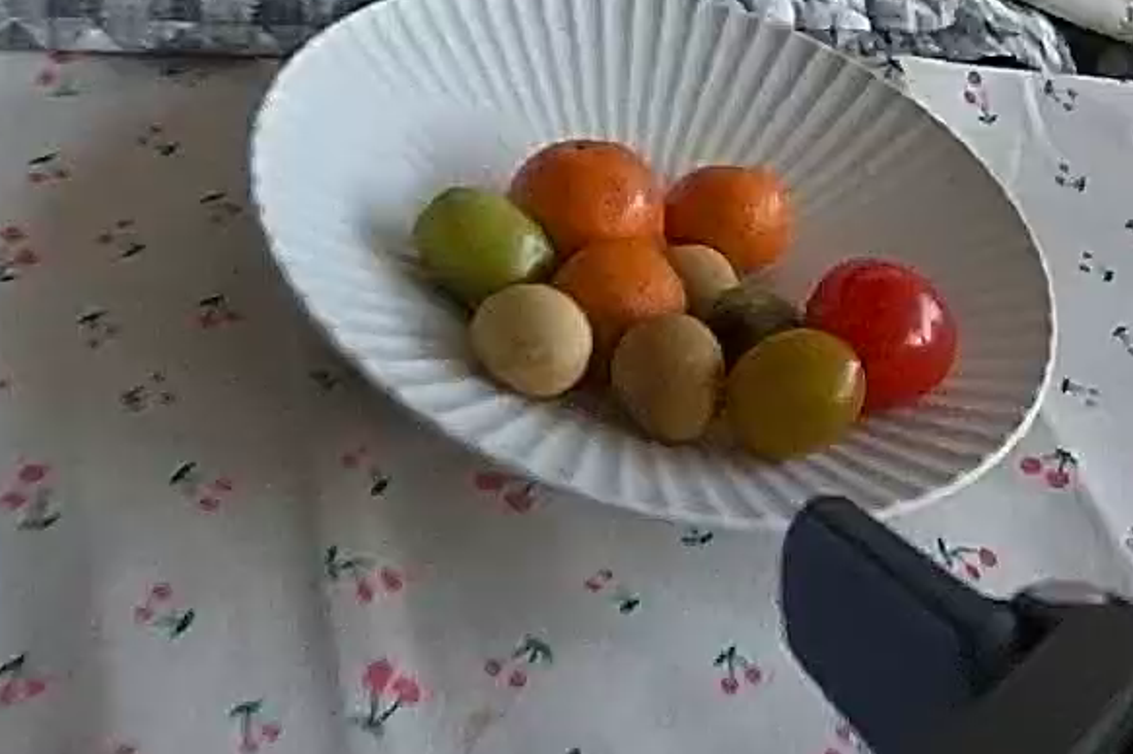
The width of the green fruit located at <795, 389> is 3.2 centimeters.
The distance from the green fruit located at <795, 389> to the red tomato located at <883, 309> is 3.2 centimeters.
